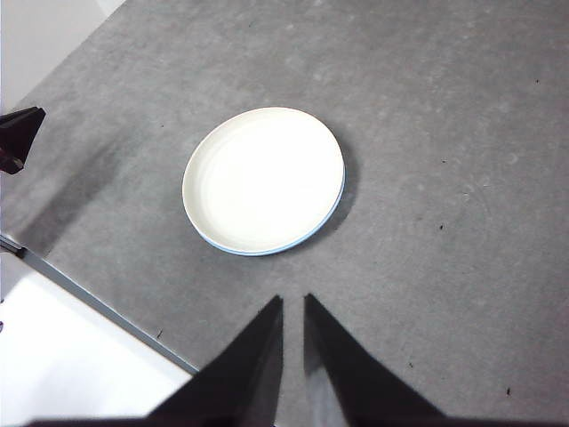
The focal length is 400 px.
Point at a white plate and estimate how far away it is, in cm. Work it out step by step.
Pixel: (263, 184)
Opposite edges: (189, 218), (337, 144)
Span in pixels = sqrt((337 - 189)^2 + (218 - 144)^2) = 165 px
Physical span: about 19.8 cm
Distance = focal length * physical span / span in pixels = 400 * 19.8 / 165 = 48.0 cm
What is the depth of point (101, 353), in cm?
44.8
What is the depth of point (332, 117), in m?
0.549
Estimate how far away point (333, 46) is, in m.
0.622
